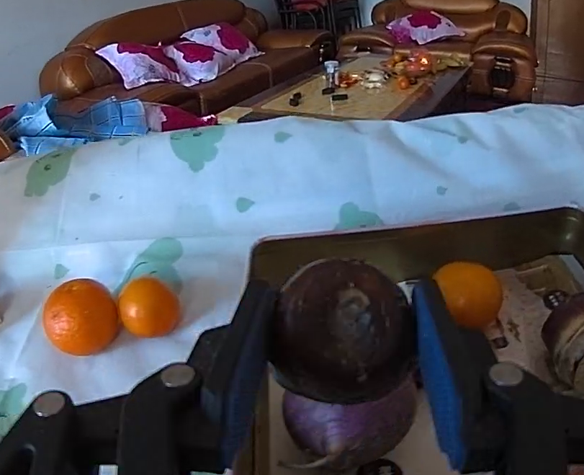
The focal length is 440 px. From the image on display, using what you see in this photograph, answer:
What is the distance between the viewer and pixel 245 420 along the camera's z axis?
0.284ft

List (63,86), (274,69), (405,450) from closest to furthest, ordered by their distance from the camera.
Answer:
(405,450), (63,86), (274,69)

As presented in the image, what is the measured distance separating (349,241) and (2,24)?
2682mm

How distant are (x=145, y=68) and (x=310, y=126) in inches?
85.00

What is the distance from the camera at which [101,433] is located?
0.240ft

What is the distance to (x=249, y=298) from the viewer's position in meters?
0.11

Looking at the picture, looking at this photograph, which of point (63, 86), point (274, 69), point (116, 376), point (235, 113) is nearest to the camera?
point (116, 376)

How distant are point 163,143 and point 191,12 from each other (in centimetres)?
308.1

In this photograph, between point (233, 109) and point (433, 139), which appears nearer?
point (433, 139)

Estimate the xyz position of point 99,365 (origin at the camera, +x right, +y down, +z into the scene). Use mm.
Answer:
(-110, 75, 229)

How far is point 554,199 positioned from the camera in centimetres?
29.8

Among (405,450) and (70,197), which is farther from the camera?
(70,197)

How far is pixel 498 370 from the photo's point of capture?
7.9 cm

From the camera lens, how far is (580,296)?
179 millimetres

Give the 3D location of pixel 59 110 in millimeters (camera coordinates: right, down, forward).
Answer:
(-774, -385, 1260)

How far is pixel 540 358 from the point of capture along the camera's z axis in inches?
7.71

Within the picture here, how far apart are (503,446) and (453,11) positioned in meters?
3.92

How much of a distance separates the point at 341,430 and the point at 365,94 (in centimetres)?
173.9

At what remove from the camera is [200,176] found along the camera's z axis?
0.32m

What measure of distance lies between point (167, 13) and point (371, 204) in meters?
3.02

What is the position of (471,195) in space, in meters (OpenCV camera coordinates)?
(0.130, -0.029, 0.302)

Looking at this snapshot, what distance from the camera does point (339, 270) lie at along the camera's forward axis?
0.12m

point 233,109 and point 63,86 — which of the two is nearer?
point 233,109
